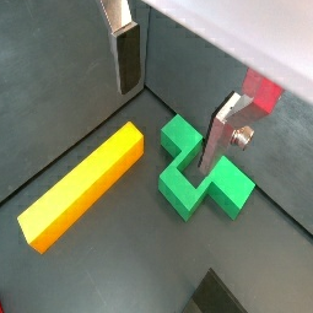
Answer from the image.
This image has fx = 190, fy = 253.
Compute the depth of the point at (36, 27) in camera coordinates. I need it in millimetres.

311

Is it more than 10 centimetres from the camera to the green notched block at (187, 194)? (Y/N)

Y

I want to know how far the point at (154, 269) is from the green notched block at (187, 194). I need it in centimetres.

9.1

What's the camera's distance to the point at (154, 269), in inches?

10.3

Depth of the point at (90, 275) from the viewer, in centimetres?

25.7

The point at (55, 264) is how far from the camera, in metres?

0.261

